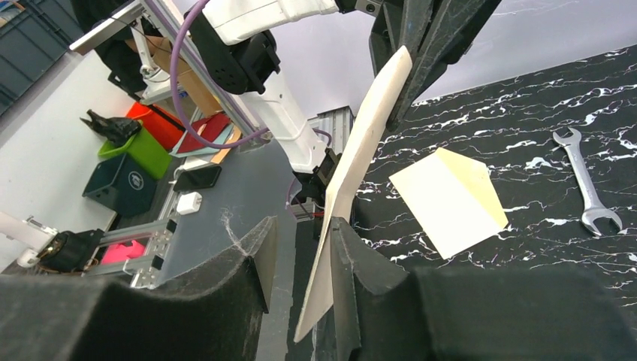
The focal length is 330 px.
Comparing the spot at (289, 58) with the spot at (502, 204), the nearer to the camera is the spot at (502, 204).
From the lens, the spot at (63, 128) is about 212.7 cm away.
In camera coordinates, the spot at (569, 68) has a depth of 70.3 cm.
The spot at (51, 99) lies at roughly 208.3 cm from the camera.
The estimated depth of the spot at (267, 253) from the camera is 12.1 cm.
The photo places the spot at (94, 216) at a depth of 220.4 cm.
